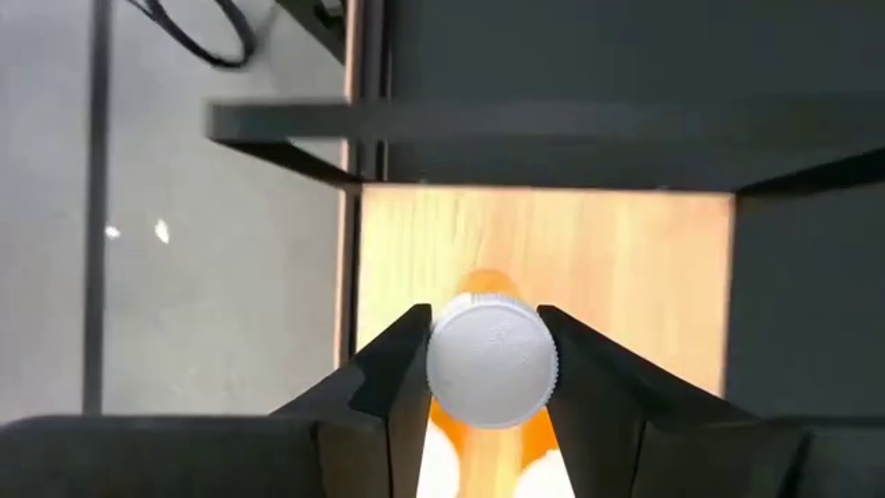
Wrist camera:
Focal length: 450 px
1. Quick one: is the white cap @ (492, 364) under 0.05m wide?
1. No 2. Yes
2.
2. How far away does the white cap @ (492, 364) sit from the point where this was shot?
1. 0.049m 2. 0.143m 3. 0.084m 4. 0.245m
3.
